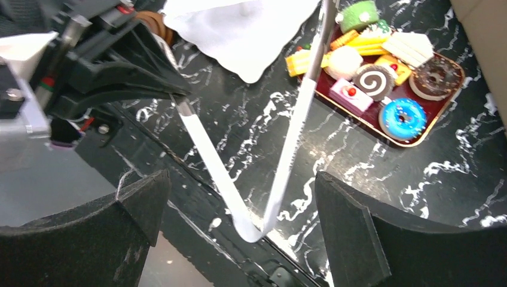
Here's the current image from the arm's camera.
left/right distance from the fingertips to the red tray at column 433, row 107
right 30.8 centimetres
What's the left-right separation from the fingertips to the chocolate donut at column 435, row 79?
right 30.2 centimetres
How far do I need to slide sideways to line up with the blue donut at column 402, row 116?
right 25.4 centimetres
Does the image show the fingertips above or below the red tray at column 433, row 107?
below
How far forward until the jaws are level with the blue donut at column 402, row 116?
22.3 centimetres
